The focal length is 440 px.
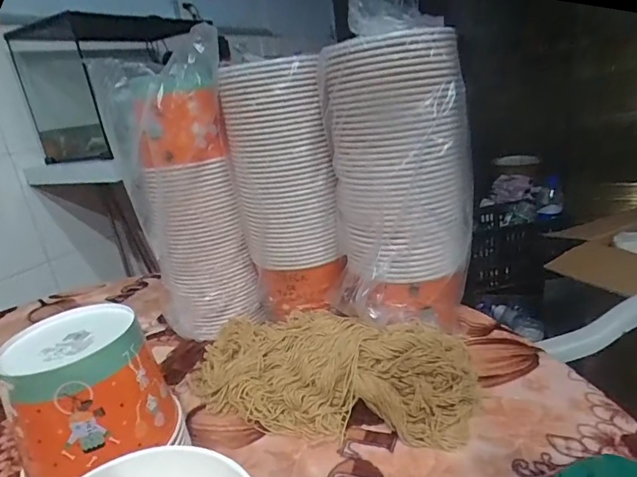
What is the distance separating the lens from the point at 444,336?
1.933ft

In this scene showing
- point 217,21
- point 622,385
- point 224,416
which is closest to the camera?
point 224,416

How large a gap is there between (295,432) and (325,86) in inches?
16.70

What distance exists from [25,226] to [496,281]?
1.66 metres

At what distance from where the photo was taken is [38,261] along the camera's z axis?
1284mm

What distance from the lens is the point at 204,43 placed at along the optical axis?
1.908 ft

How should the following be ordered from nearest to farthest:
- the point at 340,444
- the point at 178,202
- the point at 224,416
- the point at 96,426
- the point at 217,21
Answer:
1. the point at 96,426
2. the point at 340,444
3. the point at 224,416
4. the point at 178,202
5. the point at 217,21

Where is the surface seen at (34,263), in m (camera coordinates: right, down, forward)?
(-0.826, 0.072, 1.275)

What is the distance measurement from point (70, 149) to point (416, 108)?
107.2cm

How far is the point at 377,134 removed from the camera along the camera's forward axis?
535 mm

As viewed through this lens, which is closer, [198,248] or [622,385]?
[198,248]

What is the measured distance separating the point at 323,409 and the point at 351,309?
12.6 cm

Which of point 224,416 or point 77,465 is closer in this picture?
point 77,465

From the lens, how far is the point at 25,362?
0.41 metres

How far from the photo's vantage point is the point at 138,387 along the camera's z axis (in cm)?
43.6

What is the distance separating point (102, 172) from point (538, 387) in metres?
1.18

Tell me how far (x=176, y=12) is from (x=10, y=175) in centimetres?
81.5

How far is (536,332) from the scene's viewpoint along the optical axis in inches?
56.28

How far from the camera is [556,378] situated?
55.3 centimetres

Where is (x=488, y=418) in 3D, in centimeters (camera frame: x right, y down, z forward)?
(19.5, 20.6, 50.2)

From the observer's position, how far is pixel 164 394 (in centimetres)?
47.2

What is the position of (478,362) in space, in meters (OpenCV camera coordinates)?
(0.216, 0.168, 0.592)
